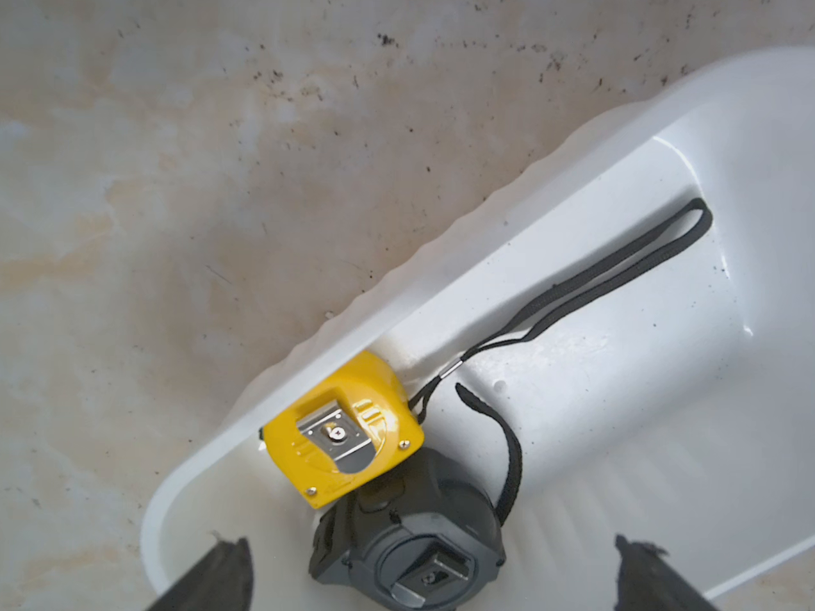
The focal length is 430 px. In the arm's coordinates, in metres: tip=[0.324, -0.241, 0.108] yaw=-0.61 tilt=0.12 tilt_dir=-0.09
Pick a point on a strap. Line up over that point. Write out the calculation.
Strap: pixel (682, 242)
Where the gripper would land: (394, 347)
Error right in the picture ≈ 0.113 m
Error up in the picture ≈ 0.041 m
Picture right, in the arm's axes = (cos(yaw), sin(yaw)) = (cos(-0.61), sin(-0.61)) = (0.820, -0.573)
Picture up, in the arm's axes = (-sin(yaw), cos(yaw)) = (0.573, 0.820)
Move = error right × picture right + error up × picture up = 0.113 × (0.820, -0.573) + 0.041 × (0.573, 0.820) = (0.116, -0.031) m
Target = tip + move = (0.324, -0.241) + (0.116, -0.031) = (0.440, -0.272) m
Length of the move = √(0.116² + (-0.031)²) = 0.120 m
Lined up before moving (within 0.02 m)? 0.120 ≥ 0.02, so no
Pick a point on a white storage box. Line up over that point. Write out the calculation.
White storage box: pixel (729, 405)
Where the gripper would land: (394, 347)
Error right in the picture ≈ 0.148 m
Error up in the picture ≈ -0.026 m
Picture right, in the arm's axes = (cos(yaw), sin(yaw)) = (cos(-0.61), sin(-0.61)) = (0.820, -0.573)
Picture up, in the arm's axes = (-sin(yaw), cos(yaw)) = (0.573, 0.820)
Move = error right × picture right + error up × picture up = 0.148 × (0.820, -0.573) + (-0.026) × (0.573, 0.820) = (0.106, -0.106) m
Target = tip + move = (0.324, -0.241) + (0.106, -0.106) = (0.430, -0.347) m
Length of the move = √(0.106² + (-0.106)²) = 0.150 m
Lined up before moving (within 0.02 m)? 0.150 ≥ 0.02, so no
